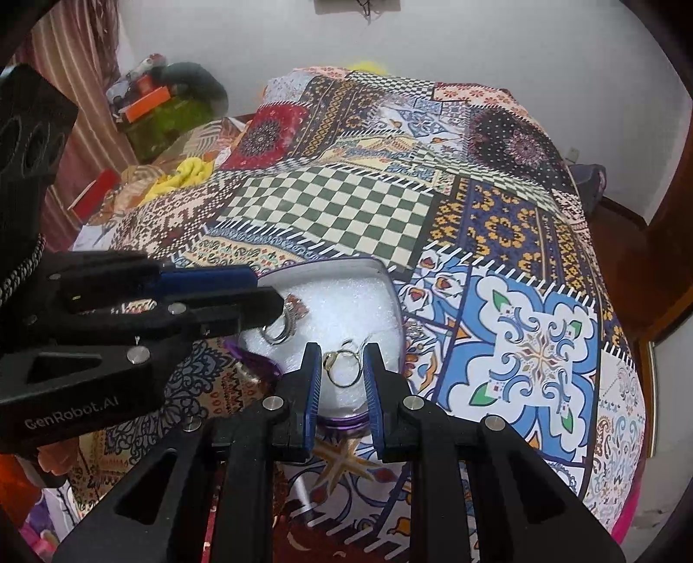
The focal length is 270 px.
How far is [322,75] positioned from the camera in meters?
0.55

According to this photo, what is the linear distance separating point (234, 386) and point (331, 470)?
0.248 ft

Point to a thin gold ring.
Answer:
(344, 368)

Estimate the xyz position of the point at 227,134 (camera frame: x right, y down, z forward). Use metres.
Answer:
(-0.428, -0.592, 0.856)

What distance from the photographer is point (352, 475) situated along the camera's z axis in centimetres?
10.9

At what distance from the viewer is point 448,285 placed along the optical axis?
18.5cm

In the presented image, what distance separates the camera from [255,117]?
1.837 feet

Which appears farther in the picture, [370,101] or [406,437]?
[370,101]

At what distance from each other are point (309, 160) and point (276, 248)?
0.31m

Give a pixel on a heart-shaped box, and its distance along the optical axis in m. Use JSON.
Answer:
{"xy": [346, 295], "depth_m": 0.156}

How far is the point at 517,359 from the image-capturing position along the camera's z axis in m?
0.14

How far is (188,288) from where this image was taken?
0.11 meters

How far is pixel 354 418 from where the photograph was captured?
0.11 metres

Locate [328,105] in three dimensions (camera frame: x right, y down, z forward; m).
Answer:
(-0.022, -0.412, 0.511)

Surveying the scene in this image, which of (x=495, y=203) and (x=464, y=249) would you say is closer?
(x=464, y=249)

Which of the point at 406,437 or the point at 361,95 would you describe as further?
the point at 361,95

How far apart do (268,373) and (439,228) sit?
0.18 m

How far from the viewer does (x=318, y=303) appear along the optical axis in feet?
0.51

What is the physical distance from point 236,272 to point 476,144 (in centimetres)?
54.4
